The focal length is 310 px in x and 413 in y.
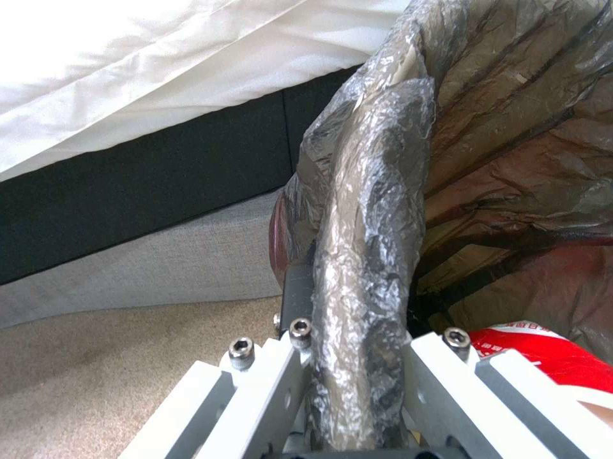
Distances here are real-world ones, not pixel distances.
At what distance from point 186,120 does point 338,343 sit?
353 mm

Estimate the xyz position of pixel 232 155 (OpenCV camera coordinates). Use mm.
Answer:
(-103, -84, 440)

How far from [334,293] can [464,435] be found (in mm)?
42

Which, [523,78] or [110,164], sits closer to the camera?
[523,78]

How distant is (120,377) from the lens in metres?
0.518

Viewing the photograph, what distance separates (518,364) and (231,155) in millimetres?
408

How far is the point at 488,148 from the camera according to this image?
19.2cm

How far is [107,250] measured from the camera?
490 mm

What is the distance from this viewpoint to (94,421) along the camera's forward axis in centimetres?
48.2

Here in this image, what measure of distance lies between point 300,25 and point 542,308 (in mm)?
297

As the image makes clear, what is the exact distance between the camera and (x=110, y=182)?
419mm

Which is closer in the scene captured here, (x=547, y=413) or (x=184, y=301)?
(x=547, y=413)

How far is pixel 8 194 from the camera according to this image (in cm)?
40.1

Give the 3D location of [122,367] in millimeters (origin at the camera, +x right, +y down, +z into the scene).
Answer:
(-313, 172, 527)

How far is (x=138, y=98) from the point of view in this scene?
325mm

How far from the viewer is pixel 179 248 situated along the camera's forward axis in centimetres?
50.7

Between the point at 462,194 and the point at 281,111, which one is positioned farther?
the point at 281,111

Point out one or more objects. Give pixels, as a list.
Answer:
- red cup [543, 357]
